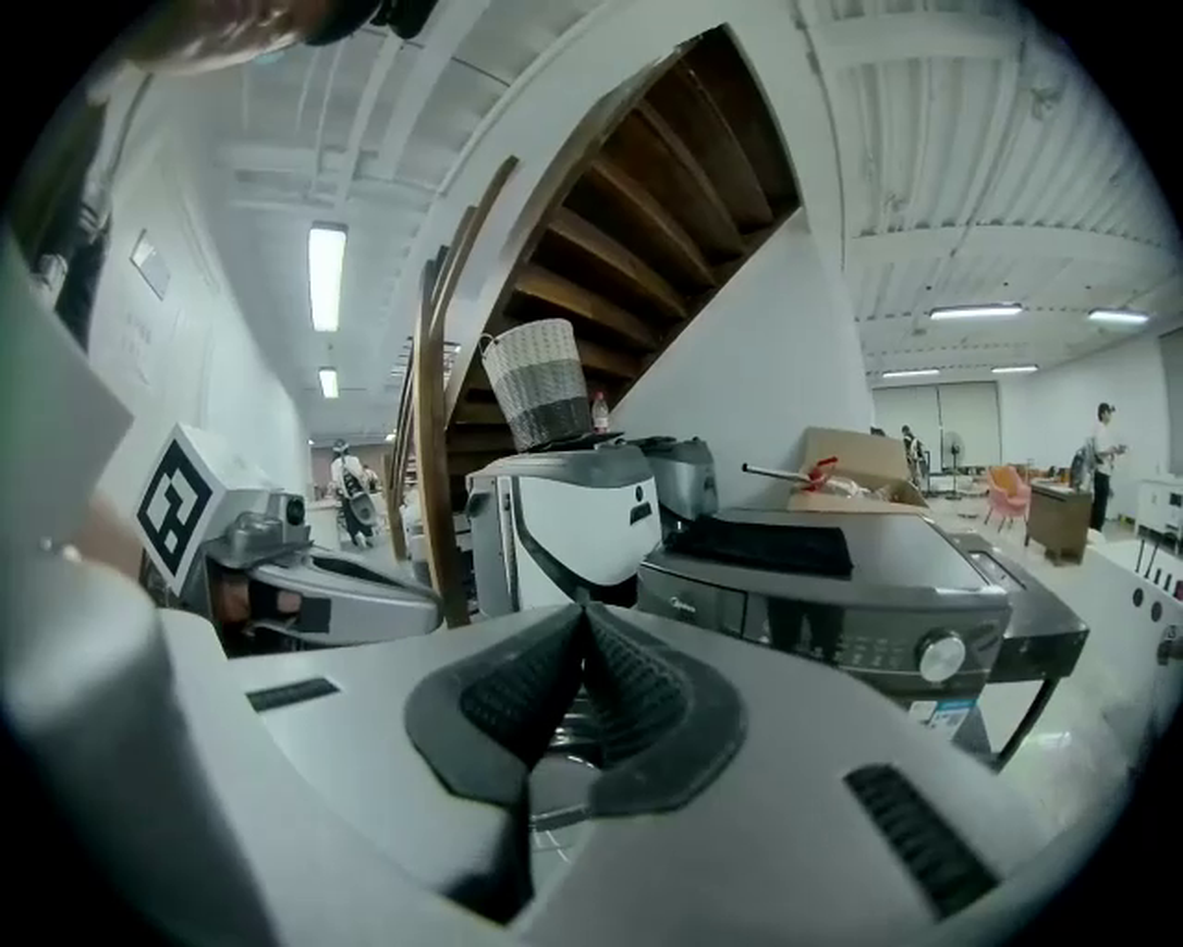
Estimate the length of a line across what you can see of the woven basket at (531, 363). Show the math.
Physical size ≈ 33.6 cm
Edges: (495, 395), (581, 372)
Apparent size = √((581 − 495)² + (395 − 372)²) = 89 px
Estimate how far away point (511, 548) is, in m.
0.891
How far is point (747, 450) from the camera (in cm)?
163.0
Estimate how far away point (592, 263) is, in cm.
112.7
